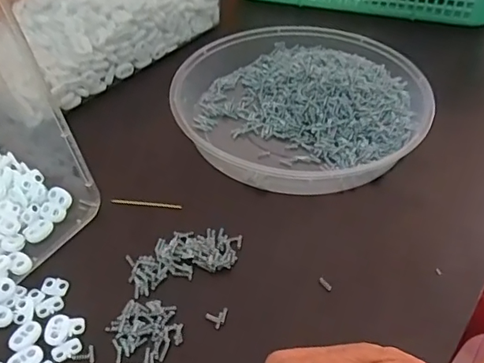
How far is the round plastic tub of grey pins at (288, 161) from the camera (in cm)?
47.2
